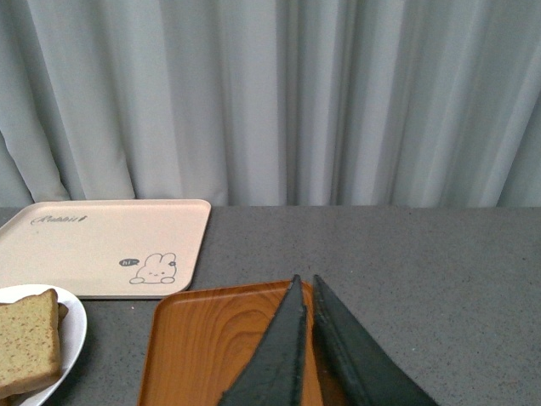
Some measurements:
Let me know the depth of the point at (457, 149).
(A) 136.3 cm
(B) 278.7 cm
(C) 66.6 cm
(D) 569.9 cm
C
What depth would a depth sensor at the camera report for the point at (288, 268)?
(A) 111.8 cm
(B) 25.7 cm
(C) 12.3 cm
(D) 53.6 cm
D
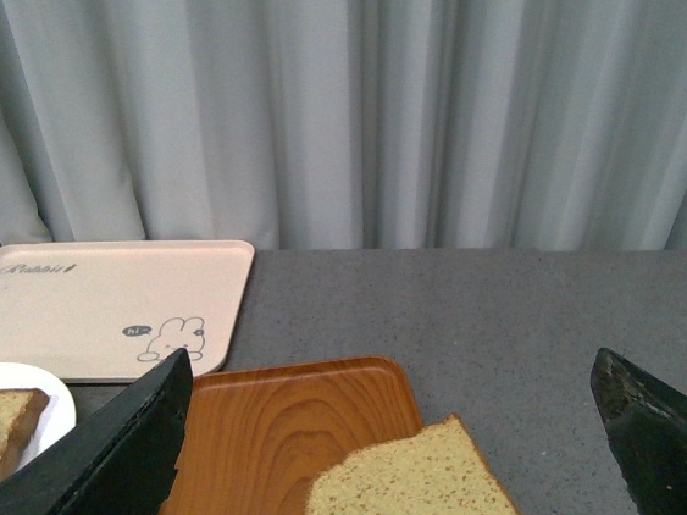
Let me know the depth of the point at (343, 328).
(A) 55.6 cm
(B) 27.8 cm
A
What depth would a depth sensor at the camera report for the point at (93, 253)?
(A) 69.9 cm
(B) 33.7 cm
A
